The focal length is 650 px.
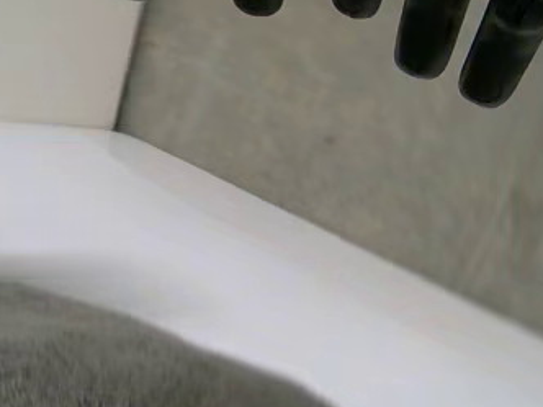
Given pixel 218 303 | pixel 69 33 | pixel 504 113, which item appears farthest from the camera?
pixel 69 33

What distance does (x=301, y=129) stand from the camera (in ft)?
2.610

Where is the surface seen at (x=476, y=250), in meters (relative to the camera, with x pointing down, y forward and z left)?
(0.049, 0.672, -0.209)

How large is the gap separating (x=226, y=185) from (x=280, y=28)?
20.6 cm

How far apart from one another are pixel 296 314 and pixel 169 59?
53.8 cm

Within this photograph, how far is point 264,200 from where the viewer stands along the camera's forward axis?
2.709 ft

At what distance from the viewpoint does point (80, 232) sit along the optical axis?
0.531m

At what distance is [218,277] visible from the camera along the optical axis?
533 millimetres

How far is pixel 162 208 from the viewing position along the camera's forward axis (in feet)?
2.084

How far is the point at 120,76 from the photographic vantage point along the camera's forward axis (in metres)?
0.961

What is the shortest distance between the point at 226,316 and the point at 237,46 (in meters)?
0.477

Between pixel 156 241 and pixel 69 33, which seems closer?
pixel 156 241

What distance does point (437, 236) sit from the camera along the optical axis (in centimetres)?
69.6

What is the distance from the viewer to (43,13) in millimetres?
832

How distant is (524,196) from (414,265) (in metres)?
0.133

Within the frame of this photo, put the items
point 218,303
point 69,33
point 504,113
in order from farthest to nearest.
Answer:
point 69,33 → point 504,113 → point 218,303

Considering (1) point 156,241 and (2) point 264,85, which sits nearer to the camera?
(1) point 156,241

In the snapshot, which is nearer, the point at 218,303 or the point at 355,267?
the point at 218,303

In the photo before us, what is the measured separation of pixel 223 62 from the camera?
2.849 feet

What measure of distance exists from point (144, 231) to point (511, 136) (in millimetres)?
367

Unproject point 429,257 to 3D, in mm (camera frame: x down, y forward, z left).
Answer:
(59, 701, -169)

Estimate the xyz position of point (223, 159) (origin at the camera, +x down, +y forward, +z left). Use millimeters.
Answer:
(-58, 869, 65)

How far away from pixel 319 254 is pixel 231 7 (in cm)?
37.1
